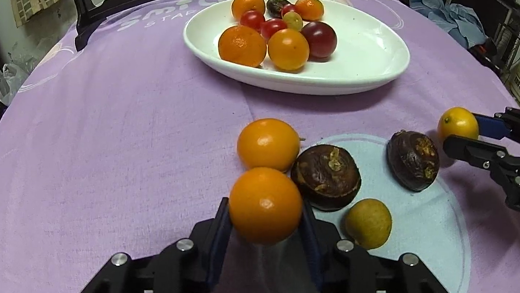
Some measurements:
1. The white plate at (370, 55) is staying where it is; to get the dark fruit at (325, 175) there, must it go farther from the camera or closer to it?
farther
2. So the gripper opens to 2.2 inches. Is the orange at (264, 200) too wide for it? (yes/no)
no
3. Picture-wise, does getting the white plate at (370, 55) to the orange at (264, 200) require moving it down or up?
down
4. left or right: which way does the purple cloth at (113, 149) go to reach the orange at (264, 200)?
right
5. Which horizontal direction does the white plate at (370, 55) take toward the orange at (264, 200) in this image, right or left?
left
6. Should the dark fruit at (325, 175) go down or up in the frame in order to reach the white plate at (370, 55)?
up
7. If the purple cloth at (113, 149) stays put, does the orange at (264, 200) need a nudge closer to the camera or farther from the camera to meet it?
farther
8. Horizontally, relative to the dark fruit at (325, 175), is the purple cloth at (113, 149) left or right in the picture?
left
